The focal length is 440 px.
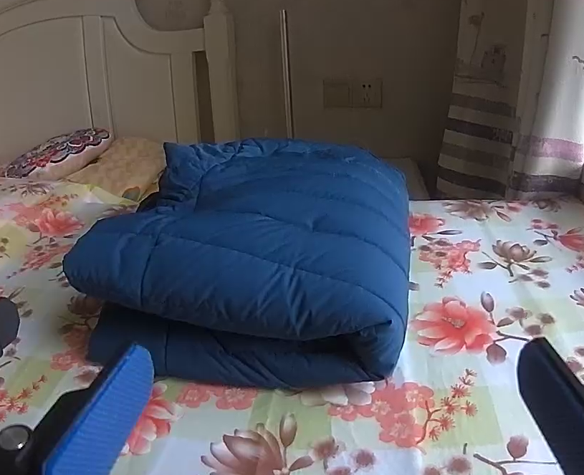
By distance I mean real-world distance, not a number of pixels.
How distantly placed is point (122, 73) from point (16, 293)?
1090mm

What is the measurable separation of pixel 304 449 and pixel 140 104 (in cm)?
132.5

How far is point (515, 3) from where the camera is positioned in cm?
80.0

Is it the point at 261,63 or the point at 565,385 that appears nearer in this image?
the point at 565,385

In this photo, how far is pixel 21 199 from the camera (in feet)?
2.028

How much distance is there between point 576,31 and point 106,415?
2.254 ft

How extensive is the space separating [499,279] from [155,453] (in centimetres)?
36.6

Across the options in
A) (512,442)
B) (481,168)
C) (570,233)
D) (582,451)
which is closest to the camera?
(582,451)

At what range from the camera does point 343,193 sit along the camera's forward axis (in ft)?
1.237

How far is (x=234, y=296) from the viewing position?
28.5 centimetres

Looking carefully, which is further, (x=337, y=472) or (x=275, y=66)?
(x=275, y=66)

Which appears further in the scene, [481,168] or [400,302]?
[481,168]

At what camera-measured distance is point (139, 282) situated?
0.969 feet

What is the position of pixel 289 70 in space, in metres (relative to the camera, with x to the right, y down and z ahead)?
(-0.013, -0.498, 1.262)

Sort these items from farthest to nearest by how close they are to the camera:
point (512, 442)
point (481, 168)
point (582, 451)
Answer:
point (481, 168) → point (512, 442) → point (582, 451)

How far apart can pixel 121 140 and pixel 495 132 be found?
3.548ft

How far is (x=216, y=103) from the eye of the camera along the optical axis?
4.288 ft

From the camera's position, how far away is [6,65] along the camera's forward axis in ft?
4.390

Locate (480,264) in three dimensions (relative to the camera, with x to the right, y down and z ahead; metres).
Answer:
(0.206, 0.030, 0.457)

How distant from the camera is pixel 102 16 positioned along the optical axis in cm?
123.5

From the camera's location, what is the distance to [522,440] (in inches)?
9.53

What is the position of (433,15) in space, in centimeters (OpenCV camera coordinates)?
(40.8, -65.7, 114.3)

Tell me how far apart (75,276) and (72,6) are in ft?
4.456
